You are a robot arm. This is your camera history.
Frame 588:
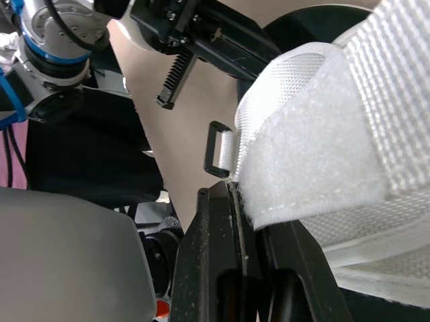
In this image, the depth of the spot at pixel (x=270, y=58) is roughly 13 cm.
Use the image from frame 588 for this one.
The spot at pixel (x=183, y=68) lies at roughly 18 cm from the camera.
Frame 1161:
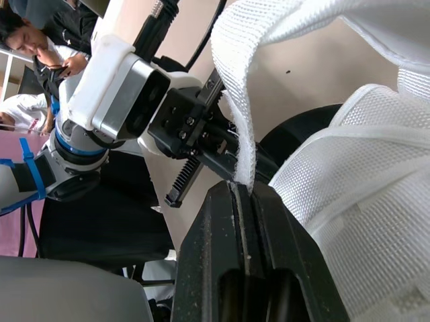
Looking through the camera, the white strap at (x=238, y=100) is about 8 cm away.
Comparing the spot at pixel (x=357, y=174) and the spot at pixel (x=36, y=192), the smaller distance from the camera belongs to the spot at pixel (x=357, y=174).
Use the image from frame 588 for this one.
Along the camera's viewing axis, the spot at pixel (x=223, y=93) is 22 cm out.
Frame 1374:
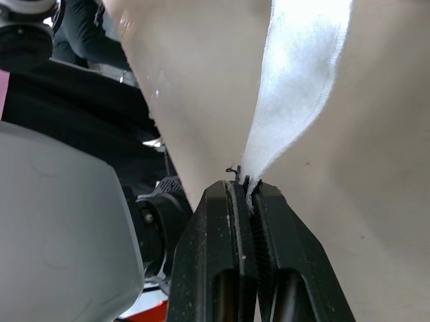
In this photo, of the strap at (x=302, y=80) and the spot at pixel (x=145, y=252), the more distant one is the spot at pixel (x=145, y=252).
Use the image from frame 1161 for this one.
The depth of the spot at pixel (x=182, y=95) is 16 cm.
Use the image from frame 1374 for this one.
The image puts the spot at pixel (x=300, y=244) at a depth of 6 cm.
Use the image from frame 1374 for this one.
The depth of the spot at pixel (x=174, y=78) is 20 cm.
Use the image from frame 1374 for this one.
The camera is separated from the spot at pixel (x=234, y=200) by 7 cm.
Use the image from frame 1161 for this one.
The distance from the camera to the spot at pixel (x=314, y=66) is 19 cm.
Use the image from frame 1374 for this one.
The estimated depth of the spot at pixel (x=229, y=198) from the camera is 7 cm.
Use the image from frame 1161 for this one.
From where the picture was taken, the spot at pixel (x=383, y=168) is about 10 cm away.
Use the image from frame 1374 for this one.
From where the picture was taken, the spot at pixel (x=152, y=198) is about 26 cm away.
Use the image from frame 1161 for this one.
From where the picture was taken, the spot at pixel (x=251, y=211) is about 7 cm away.
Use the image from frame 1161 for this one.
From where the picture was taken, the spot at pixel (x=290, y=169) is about 13 cm away.
